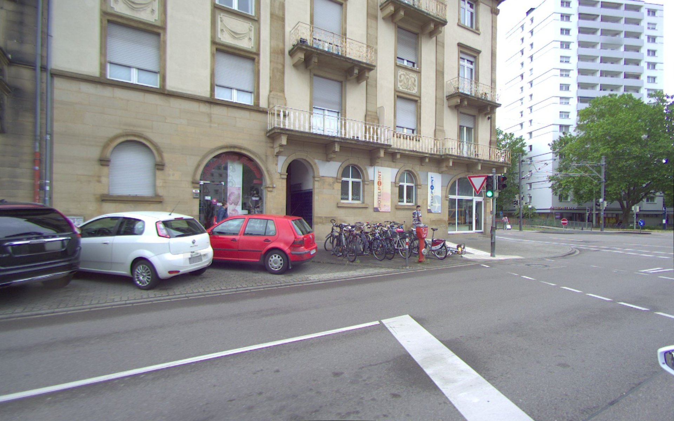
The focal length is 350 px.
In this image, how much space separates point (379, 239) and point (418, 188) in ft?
29.0

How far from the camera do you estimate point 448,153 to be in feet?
63.3

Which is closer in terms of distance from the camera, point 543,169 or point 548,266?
point 548,266

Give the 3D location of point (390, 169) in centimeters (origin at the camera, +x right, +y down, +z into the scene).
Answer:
(266, -219, 1819)

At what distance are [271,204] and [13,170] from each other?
26.8 ft

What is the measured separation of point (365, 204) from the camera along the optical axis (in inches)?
678

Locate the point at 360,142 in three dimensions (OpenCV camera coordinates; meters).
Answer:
(0.96, -3.12, 16.00)

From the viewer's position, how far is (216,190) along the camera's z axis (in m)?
18.9

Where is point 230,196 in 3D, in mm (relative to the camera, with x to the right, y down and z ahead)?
(-4447, -660, 14050)

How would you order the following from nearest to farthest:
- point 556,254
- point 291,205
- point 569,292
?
point 569,292 → point 556,254 → point 291,205

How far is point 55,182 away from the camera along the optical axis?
10822 mm

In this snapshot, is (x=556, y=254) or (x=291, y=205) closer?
(x=556, y=254)

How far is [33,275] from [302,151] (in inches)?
427

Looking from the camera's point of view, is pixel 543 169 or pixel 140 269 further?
pixel 543 169

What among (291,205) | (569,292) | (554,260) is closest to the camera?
(569,292)

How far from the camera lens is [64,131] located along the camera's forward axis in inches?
430

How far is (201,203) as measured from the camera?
60.4 ft

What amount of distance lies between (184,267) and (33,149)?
7.36 m

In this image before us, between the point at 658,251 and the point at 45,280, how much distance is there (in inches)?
827

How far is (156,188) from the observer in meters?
12.3

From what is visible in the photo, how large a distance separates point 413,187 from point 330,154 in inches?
234

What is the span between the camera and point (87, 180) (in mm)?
11254

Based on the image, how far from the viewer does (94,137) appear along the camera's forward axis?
37.2 feet
